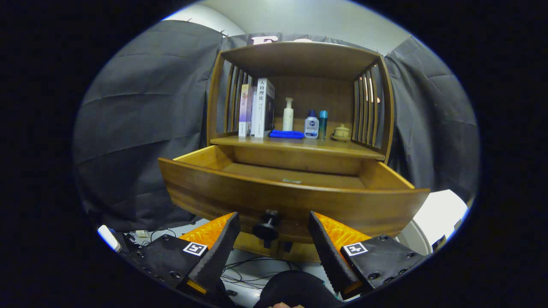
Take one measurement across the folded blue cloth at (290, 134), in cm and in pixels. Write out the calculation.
Actual size ~ 13.7 cm
Edges: (269, 133), (304, 135)
Size in the image = sqrt((304 - 269)**2 + (135 - 133)**2) = 35 px
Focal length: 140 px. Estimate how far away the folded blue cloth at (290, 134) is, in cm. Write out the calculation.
Depth = focal length * actual size / size in the image = 140 * 13.7 / 35 = 54.8 cm
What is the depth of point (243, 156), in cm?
53.2
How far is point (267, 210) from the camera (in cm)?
18.9
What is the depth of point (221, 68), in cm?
35.8
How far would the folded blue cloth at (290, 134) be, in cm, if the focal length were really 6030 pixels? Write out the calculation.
Depth = focal length * actual size / size in the image = 6030 * 13.7 / 35 = 2360.3 cm
